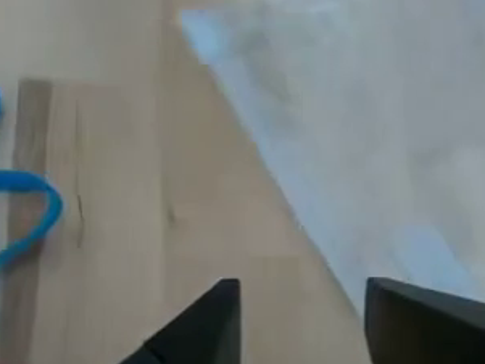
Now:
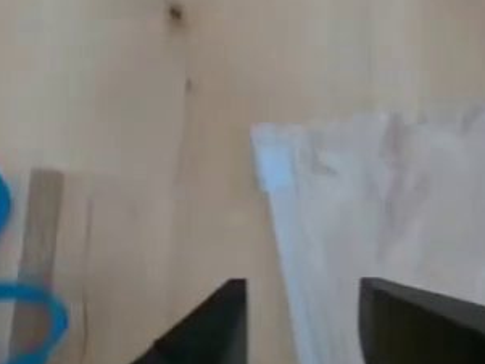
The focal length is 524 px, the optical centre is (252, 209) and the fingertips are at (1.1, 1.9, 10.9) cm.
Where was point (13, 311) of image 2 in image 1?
[8, 204]
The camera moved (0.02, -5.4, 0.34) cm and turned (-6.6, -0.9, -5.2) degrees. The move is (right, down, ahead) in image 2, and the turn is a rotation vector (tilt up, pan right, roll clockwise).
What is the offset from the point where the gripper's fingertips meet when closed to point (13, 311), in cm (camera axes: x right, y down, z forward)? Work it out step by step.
Same point in image 1: (8, 204)
Lens distortion: small
Without the rotation = (8, 204) rotated by (6.6, 0.9, 5.2) degrees = (20, 122)
Disparity in y = 122 - 311 = -189 px
Pixels from centre = 122 - 209 = -87 px
Depth = (focal length · move down - pixels from centre · move ahead) / disparity = (524 · (-5.4) - (-87) · 0.34) / (-189) = (-2829.6 - (-29.58)) / (-189) = -2800.02 / (-189) = 14.8 cm
Right of the camera = (x - centre x) · depth / focal length = (13 - 252) · 14.8 / 524 = -6.8 cm
Down from the camera = (y - centre y) · depth / focal length = (311 - 209) · 14.8 / 524 = 2.9 cm
From the fingertips = (right, down, depth) - fingertips = (-6.8, 2.9, 14.8) - (1.1, 1.9, 10.9) = (-7.9, 1.0, 3.9) cm
If I closed now, would that point be between the fingertips? no
